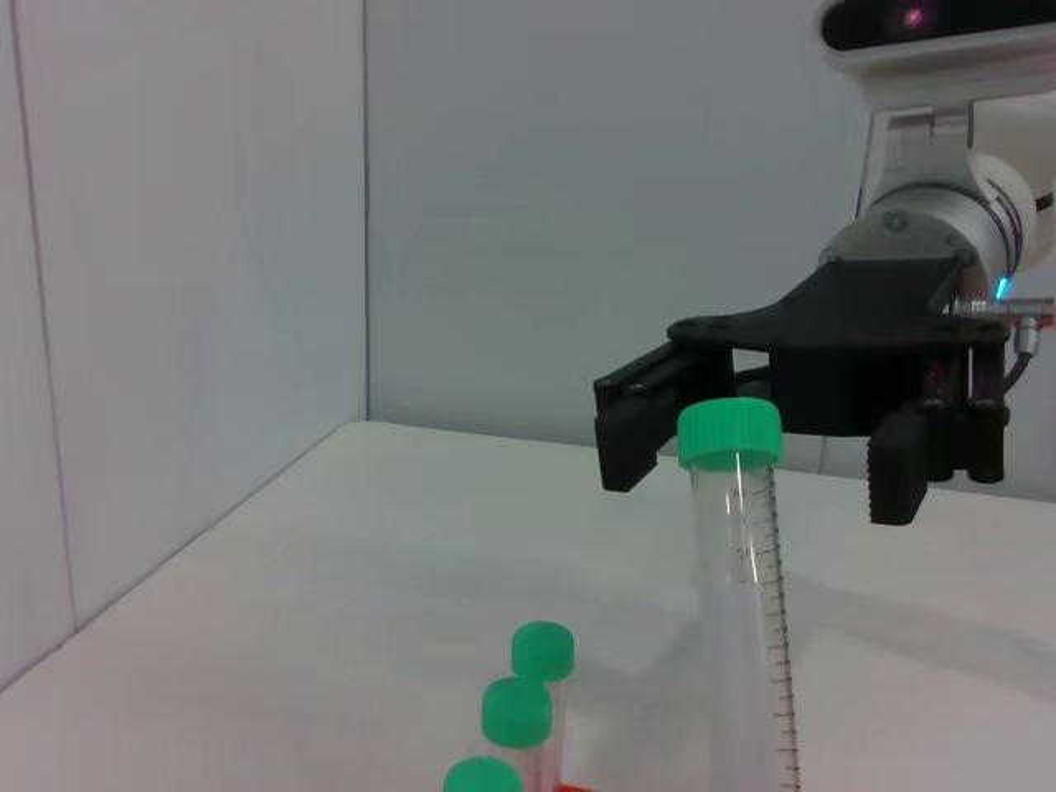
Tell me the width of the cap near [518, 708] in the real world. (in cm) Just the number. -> 2
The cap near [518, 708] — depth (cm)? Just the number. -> 29
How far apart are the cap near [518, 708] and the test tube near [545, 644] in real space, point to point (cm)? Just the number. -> 4
